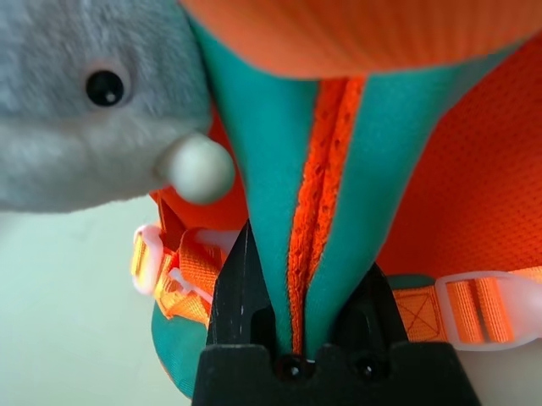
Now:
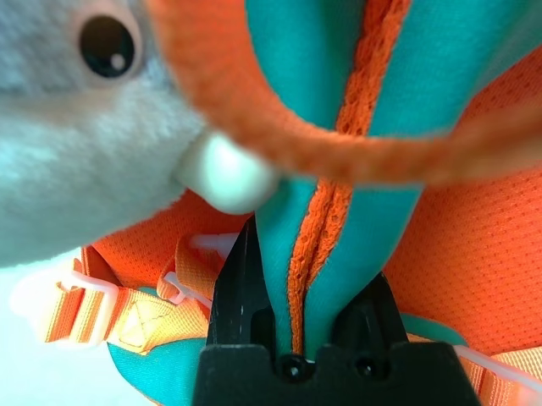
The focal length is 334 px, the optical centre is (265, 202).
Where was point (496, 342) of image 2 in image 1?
out of view
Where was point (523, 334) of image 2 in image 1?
out of view
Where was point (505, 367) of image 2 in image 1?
out of view
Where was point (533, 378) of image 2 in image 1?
out of view
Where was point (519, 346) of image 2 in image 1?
out of view
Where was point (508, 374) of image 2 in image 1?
out of view
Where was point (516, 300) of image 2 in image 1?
out of view
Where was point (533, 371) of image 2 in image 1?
out of view
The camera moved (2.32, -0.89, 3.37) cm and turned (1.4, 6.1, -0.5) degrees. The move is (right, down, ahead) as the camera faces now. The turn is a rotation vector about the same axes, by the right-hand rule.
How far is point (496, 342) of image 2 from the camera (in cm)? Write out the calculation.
Same point in image 1: out of view, so can't triangulate
Estimated depth ≈ 10.7 cm
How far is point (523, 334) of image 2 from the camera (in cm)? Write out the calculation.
Same point in image 1: out of view, so can't triangulate
Estimated depth ≈ 10.4 cm
